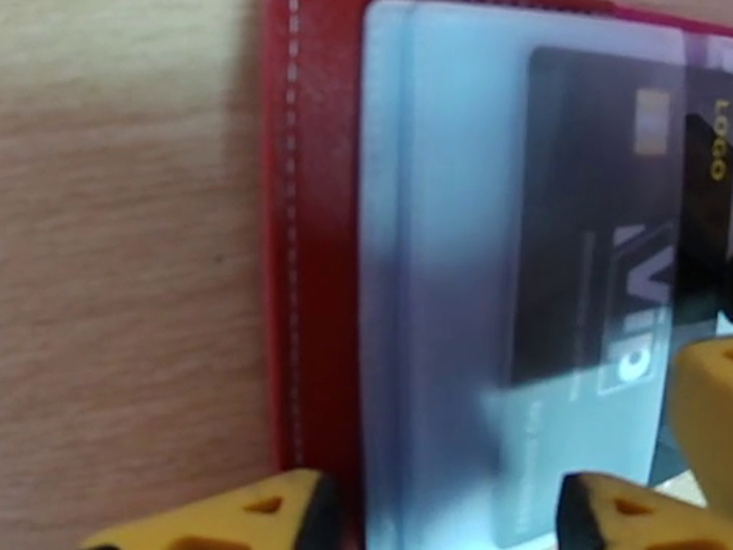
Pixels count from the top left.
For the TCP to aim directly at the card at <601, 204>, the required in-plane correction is 2.4cm right and 3.3cm up.
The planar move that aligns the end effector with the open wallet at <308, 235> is 1.9cm left and 3.9cm up.
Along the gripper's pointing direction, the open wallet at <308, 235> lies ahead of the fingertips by 1.4cm.
